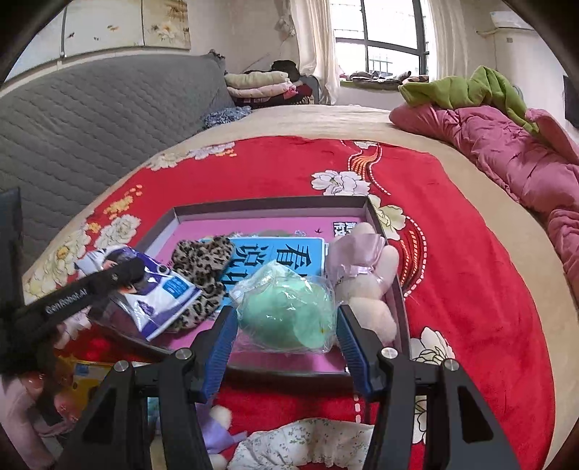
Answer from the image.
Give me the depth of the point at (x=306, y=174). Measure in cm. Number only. 39.9
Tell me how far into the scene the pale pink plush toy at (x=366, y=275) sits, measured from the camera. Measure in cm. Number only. 15.5
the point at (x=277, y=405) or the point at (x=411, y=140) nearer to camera point at (x=277, y=405)
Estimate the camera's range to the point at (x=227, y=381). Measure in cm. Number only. 14.3
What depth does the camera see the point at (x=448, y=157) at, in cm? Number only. 51.5
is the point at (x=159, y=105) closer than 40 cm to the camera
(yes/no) no
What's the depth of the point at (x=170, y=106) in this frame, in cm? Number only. 80.8
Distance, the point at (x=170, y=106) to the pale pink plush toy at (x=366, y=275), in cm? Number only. 117.8
